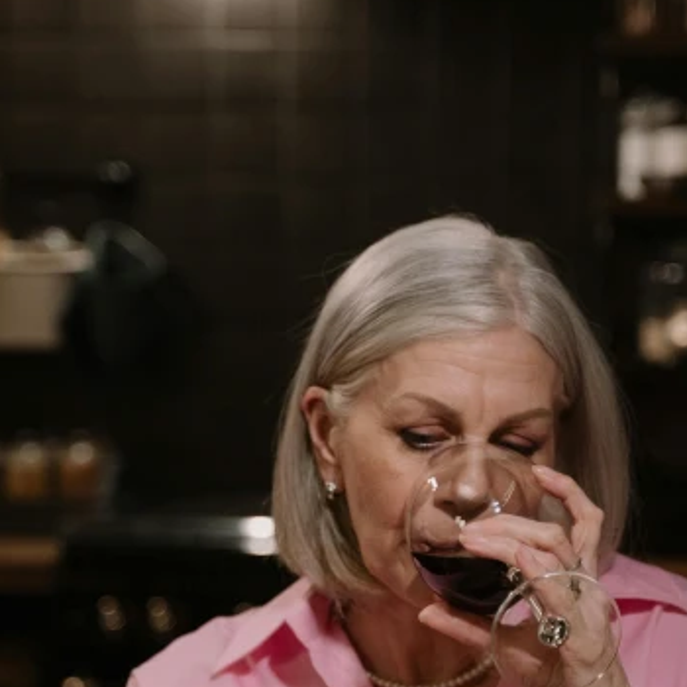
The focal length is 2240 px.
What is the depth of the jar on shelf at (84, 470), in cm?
474.2
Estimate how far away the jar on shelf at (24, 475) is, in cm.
470.3
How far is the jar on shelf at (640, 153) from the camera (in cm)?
455.1
